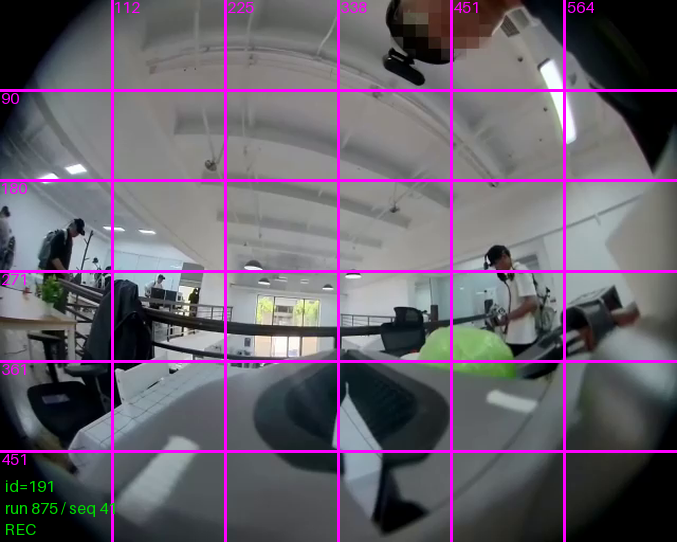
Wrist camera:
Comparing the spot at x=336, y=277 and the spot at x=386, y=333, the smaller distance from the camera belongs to the spot at x=386, y=333.
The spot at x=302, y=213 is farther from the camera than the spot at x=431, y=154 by 1.83 metres.
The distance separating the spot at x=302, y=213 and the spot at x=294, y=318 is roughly 3.95 metres.
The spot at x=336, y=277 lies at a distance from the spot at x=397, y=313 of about 5.57 metres.
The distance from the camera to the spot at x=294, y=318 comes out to 5.93 metres.
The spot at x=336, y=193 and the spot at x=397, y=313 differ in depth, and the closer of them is the spot at x=397, y=313.
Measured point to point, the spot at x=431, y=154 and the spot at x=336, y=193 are 2.03 metres apart.
